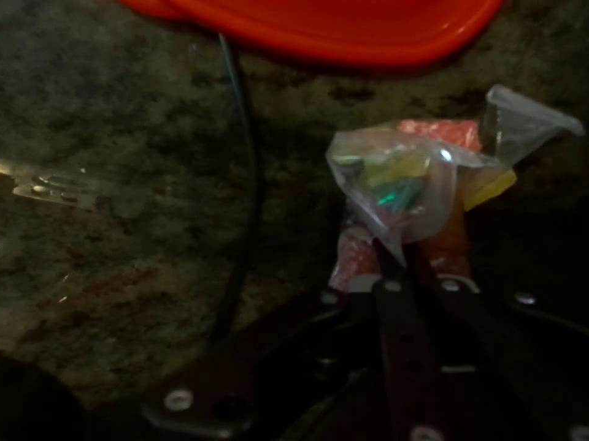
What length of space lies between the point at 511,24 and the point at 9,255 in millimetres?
235

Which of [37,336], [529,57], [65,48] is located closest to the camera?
[65,48]

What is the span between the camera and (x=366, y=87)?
7.44 inches

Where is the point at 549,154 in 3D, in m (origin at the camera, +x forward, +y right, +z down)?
(0.210, 0.121, -0.031)

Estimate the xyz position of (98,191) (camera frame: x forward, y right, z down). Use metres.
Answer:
(0.192, -0.082, -0.012)

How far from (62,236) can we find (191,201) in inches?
2.23

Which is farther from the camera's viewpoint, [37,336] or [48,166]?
[37,336]

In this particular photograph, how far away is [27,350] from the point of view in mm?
215

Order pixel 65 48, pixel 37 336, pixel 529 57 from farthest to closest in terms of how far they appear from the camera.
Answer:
pixel 37 336 > pixel 529 57 > pixel 65 48

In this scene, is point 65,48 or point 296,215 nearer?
point 65,48

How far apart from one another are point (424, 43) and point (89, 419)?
23.6 centimetres

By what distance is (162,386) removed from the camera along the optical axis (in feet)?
0.295

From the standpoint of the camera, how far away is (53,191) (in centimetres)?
19.0

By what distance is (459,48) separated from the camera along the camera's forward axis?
0.617ft

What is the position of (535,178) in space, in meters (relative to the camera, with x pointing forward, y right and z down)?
(0.214, 0.117, -0.020)

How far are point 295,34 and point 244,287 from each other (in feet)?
0.377

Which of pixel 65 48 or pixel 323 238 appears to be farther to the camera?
pixel 323 238

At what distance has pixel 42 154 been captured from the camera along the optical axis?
184 millimetres

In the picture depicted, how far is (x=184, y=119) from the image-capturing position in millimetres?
185

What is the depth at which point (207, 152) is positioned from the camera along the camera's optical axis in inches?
7.53

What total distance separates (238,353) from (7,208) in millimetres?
144

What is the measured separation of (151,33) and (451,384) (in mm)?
158

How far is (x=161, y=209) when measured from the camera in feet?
0.649
